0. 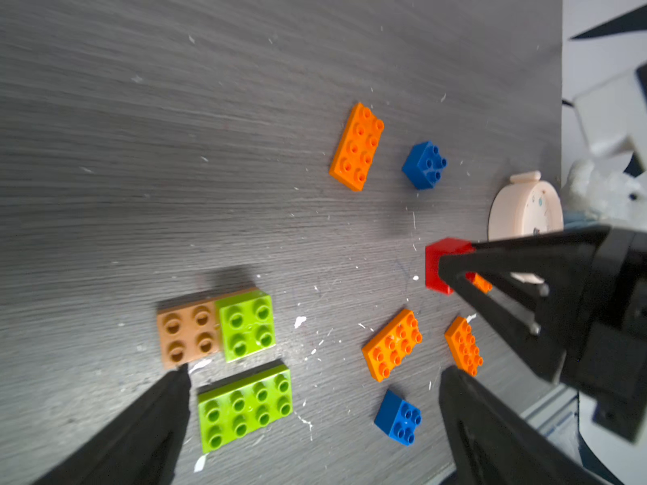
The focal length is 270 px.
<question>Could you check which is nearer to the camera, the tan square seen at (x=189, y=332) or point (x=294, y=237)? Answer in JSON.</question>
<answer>{"estimate": "tan square seen at (x=189, y=332)"}</answer>
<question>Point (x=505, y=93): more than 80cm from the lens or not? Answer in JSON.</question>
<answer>{"estimate": false}</answer>
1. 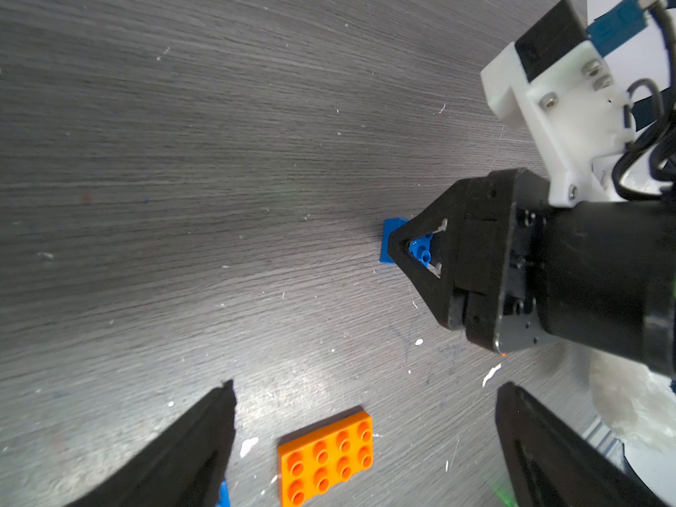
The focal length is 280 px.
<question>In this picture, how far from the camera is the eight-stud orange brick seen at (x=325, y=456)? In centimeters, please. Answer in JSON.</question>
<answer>{"estimate_cm": 18.1}</answer>
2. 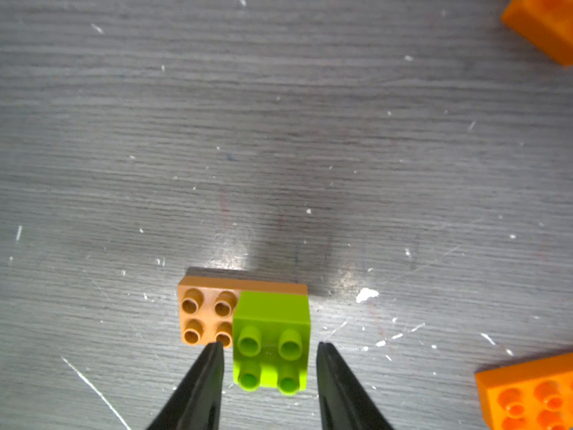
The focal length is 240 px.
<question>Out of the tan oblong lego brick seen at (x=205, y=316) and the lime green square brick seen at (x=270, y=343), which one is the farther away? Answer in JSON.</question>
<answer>{"estimate": "tan oblong lego brick"}</answer>
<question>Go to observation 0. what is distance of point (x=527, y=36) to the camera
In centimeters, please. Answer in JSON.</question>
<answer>{"estimate_cm": 42.5}</answer>
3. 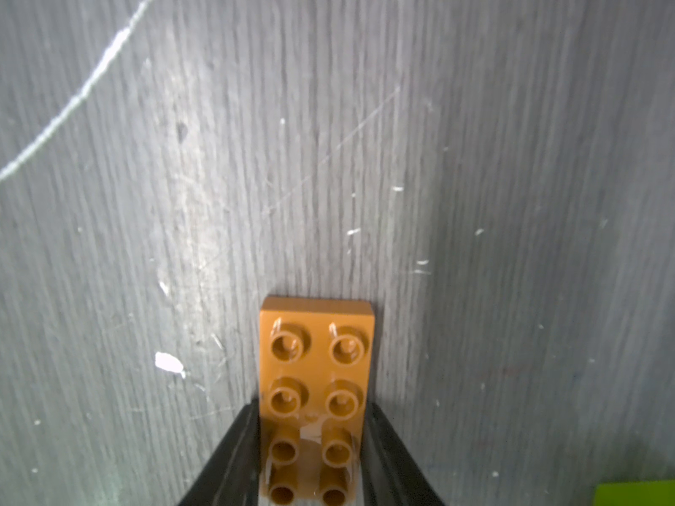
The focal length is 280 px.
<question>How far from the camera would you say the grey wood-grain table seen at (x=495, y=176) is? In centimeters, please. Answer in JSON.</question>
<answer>{"estimate_cm": 7.8}</answer>
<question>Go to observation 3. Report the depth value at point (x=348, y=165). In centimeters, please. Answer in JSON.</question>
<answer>{"estimate_cm": 7.6}</answer>
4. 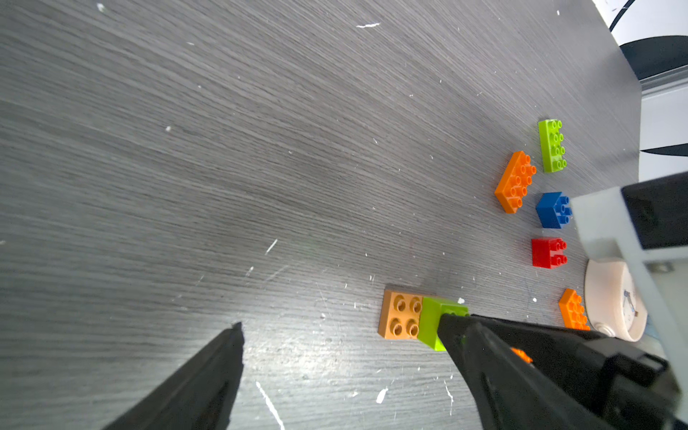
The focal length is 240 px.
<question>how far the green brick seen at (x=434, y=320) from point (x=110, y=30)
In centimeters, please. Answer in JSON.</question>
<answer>{"estimate_cm": 24.7}</answer>
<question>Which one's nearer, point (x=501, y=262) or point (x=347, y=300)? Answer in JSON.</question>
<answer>{"estimate": "point (x=347, y=300)"}</answer>
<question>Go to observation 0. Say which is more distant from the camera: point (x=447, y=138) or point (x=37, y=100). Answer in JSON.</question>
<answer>{"estimate": "point (x=447, y=138)"}</answer>
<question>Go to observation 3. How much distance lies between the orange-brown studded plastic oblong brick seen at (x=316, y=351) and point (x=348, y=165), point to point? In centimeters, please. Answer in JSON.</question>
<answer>{"estimate_cm": 4.7}</answer>
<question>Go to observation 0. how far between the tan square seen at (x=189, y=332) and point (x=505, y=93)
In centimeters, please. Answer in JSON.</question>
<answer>{"estimate_cm": 47.6}</answer>
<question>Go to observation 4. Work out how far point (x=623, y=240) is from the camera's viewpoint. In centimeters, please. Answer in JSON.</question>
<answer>{"estimate_cm": 10.9}</answer>
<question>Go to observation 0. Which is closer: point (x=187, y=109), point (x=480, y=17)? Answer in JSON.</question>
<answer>{"estimate": "point (x=187, y=109)"}</answer>
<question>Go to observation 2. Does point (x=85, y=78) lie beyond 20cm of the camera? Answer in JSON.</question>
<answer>{"estimate": false}</answer>
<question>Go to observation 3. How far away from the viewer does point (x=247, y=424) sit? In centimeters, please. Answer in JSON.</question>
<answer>{"estimate_cm": 7.9}</answer>
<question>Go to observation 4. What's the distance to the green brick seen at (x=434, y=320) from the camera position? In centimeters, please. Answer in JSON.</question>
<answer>{"estimate_cm": 17.6}</answer>
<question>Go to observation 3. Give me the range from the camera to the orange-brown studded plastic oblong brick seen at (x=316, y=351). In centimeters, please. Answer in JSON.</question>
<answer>{"estimate_cm": 7.7}</answer>
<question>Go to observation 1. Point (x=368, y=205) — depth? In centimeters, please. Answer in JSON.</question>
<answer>{"estimate_cm": 20.6}</answer>
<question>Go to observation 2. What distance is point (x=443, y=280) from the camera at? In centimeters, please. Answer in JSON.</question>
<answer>{"estimate_cm": 11.6}</answer>
